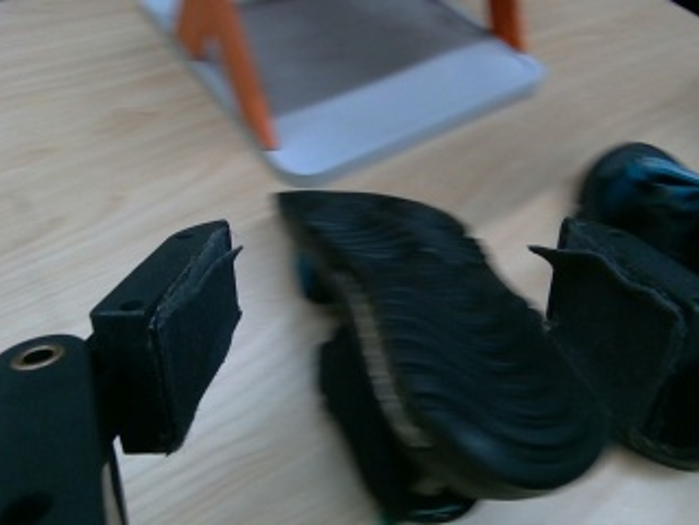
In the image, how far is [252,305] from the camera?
9.76 inches

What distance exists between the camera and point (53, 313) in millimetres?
235

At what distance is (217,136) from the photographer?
317 millimetres

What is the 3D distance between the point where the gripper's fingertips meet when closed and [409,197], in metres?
0.20

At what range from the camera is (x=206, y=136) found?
316mm

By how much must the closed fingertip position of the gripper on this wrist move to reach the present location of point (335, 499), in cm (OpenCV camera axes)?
(-1.4, 10.4, 9.2)

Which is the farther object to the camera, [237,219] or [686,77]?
[686,77]

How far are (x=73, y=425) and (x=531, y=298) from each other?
24.8 centimetres

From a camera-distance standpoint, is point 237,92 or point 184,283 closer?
point 184,283

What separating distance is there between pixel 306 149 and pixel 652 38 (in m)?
0.39

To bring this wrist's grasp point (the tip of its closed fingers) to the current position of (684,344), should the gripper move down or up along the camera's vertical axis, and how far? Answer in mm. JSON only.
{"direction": "down", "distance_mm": 17}

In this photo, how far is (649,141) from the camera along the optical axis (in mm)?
359

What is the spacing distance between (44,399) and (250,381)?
0.548 ft

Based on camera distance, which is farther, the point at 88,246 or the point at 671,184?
the point at 88,246

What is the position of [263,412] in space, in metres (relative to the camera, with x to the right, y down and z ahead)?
(-0.039, 0.068, 0.217)

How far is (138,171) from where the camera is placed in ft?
0.96

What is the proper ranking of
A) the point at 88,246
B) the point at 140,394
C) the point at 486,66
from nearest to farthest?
the point at 140,394, the point at 88,246, the point at 486,66

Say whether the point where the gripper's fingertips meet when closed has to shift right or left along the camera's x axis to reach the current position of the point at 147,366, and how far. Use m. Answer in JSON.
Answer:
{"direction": "left", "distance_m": 0.039}

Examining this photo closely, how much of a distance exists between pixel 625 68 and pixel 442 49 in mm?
176

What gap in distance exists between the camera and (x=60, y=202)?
0.898 feet

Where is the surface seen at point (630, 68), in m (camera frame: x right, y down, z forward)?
(0.253, -0.174, 0.417)

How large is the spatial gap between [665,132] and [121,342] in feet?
1.40

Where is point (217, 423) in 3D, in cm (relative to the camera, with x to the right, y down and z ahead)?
(-5.9, 7.2, 21.3)

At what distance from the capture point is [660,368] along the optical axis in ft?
0.24

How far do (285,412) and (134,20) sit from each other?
0.34 m

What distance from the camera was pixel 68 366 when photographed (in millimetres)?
68

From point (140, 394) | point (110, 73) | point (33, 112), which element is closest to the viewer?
point (140, 394)
